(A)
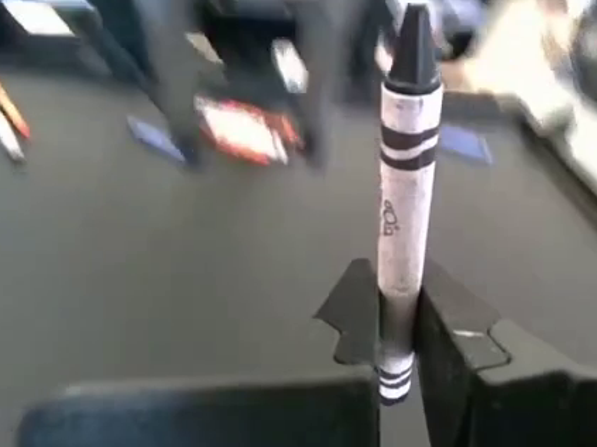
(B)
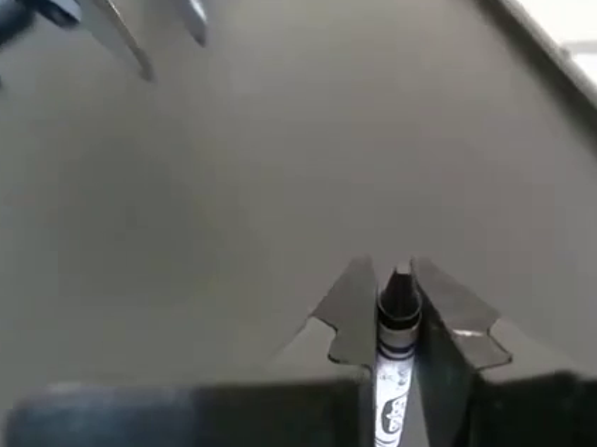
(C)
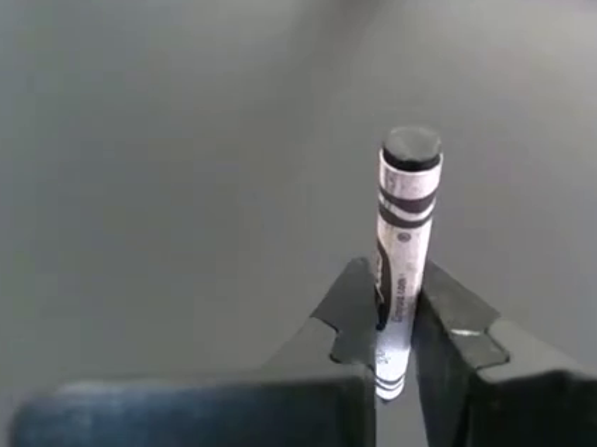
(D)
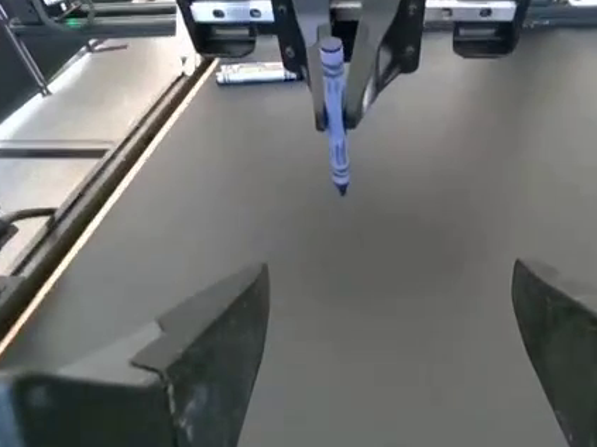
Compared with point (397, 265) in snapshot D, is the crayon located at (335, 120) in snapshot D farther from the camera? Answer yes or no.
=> No
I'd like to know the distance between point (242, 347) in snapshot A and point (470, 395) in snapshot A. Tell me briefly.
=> Close to 0.239 m.
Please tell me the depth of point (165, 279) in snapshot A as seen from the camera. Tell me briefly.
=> 0.328 m or so.
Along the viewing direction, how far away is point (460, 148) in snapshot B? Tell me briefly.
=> Maybe 0.376 m.
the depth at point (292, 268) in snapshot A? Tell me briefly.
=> Point (292, 268) in snapshot A sits about 0.349 m away.
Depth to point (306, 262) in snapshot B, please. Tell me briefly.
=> 0.304 m or so.
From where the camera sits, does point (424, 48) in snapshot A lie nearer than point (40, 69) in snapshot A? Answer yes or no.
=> Yes
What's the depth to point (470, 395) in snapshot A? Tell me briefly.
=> Around 0.067 m.
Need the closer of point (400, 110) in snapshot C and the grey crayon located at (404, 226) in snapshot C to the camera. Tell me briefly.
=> Going with the grey crayon located at (404, 226) in snapshot C.
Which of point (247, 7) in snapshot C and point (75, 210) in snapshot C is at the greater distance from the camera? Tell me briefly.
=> Point (247, 7) in snapshot C is further.
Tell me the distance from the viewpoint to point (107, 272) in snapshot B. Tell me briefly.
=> Its depth is about 0.293 m.
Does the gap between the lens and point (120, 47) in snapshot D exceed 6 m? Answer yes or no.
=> No
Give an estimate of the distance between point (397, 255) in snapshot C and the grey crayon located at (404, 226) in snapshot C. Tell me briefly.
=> About 0.007 m apart.
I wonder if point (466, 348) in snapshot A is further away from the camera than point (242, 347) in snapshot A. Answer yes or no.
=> No
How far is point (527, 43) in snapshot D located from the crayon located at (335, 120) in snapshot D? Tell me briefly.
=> Straight line: 0.361 m.
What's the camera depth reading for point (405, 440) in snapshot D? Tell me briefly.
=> About 0.190 m.
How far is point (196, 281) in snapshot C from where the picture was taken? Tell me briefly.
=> Depth: 0.239 m.
